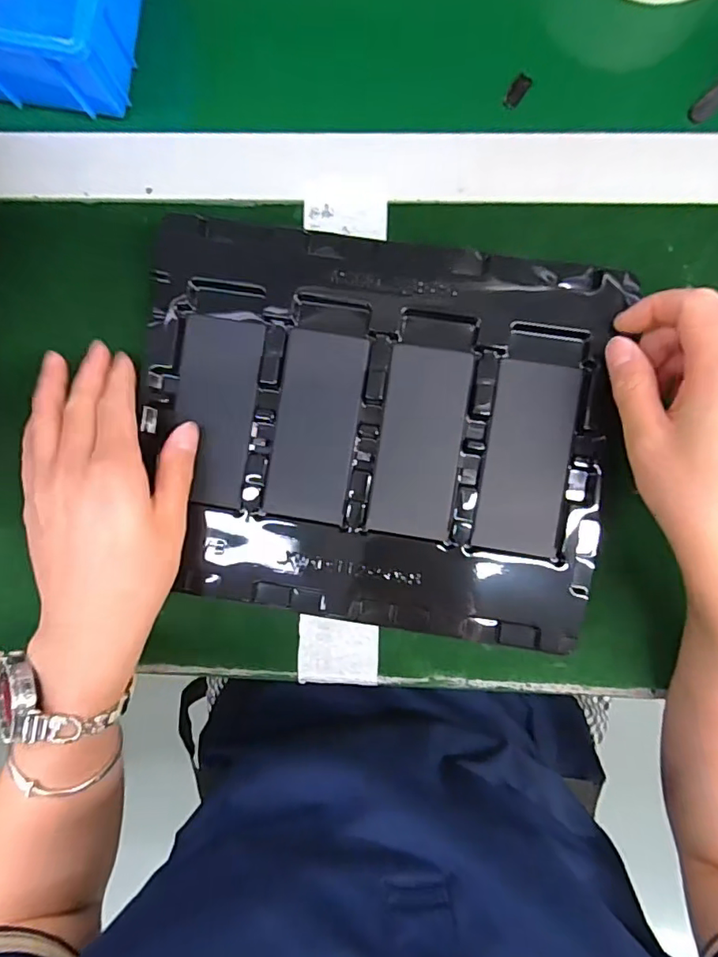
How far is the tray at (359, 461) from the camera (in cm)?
31.3
